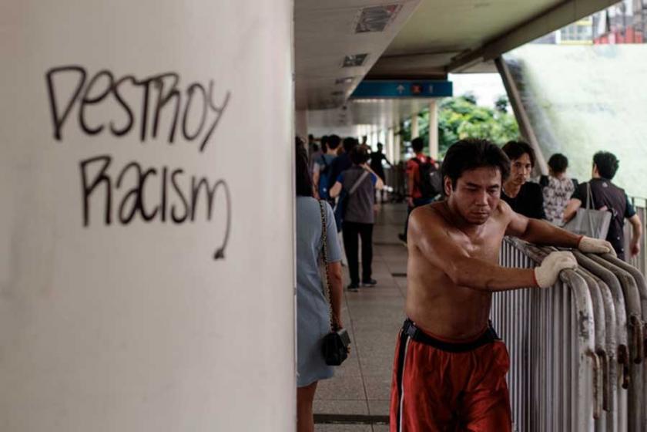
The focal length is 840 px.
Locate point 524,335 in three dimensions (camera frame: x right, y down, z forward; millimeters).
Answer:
(939, 560, 3928)

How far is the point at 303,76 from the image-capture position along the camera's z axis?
15.9 metres

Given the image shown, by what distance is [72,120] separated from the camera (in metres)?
1.64

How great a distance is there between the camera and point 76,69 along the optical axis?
163 cm

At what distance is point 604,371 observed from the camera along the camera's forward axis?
9.18 ft

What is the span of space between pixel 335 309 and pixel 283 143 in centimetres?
246

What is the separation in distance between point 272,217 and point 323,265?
229 centimetres

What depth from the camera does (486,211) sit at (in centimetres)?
361

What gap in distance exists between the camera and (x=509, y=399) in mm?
3896

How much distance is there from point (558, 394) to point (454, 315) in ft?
2.10

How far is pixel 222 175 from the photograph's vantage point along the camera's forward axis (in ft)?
5.95

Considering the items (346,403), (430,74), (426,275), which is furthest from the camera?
(430,74)

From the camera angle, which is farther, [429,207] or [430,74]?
[430,74]

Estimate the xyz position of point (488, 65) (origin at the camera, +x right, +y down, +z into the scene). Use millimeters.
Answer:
(5593, -5071, 28422)

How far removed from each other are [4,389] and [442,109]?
2154 inches

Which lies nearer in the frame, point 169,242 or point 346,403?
point 169,242

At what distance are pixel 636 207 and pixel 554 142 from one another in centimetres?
989

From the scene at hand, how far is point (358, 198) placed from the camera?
10.6 m

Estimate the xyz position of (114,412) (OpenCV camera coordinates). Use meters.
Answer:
(-0.42, 0.40, 1.70)

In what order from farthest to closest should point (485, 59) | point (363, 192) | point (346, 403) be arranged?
point (485, 59)
point (363, 192)
point (346, 403)

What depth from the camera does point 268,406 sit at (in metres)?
1.99

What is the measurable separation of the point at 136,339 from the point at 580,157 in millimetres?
19655

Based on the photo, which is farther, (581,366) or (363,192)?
(363,192)
